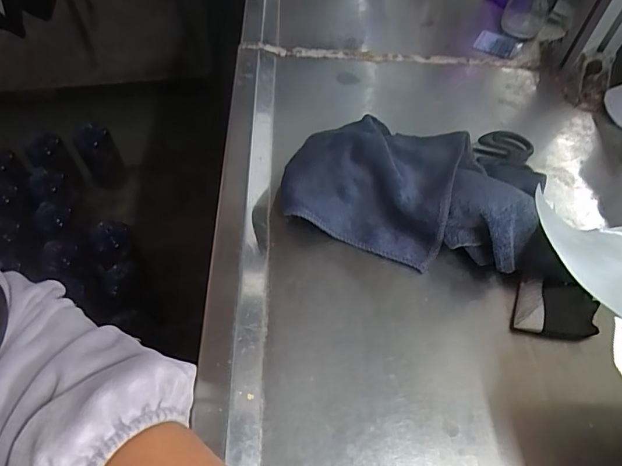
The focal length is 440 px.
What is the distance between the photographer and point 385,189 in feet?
1.182

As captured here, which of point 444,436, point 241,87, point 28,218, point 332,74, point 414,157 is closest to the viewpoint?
point 444,436

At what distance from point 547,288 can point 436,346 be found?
0.110m

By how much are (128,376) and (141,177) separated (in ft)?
3.222

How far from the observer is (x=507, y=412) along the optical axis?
0.296m

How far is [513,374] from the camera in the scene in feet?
1.024

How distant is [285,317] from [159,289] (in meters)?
0.582

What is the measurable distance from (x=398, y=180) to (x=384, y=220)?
3.8 cm

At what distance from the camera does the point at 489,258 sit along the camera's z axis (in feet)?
1.135

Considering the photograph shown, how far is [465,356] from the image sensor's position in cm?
31.7

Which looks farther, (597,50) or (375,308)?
(597,50)

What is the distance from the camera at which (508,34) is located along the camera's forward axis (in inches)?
23.43

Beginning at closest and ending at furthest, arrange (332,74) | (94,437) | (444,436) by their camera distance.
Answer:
1. (94,437)
2. (444,436)
3. (332,74)

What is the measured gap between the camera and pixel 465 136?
1.226 feet

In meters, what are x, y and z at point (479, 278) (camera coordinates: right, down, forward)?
(0.137, 0.037, 0.357)

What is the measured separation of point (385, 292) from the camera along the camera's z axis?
341mm

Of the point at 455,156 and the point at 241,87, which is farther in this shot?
the point at 241,87

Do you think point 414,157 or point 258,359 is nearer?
point 258,359

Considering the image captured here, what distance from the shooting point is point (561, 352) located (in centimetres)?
32.6

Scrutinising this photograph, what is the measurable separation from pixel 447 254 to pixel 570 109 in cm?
28.6

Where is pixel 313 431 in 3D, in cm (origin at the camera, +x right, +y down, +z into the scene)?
(0.2, 12.7, 28.1)

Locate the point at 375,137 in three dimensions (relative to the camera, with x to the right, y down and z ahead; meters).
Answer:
(0.053, -0.079, 0.362)

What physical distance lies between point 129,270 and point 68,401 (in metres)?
0.666
